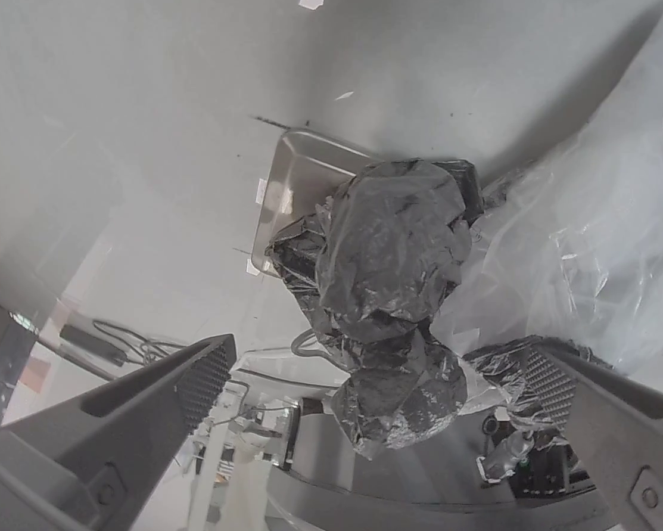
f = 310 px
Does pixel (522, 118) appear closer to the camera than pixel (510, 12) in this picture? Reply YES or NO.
NO.

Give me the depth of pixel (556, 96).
Around 7.9 cm.

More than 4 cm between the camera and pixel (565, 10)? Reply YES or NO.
YES.

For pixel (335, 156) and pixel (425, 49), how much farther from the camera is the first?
Around 3.8 cm.

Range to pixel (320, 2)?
Around 6.9 cm.

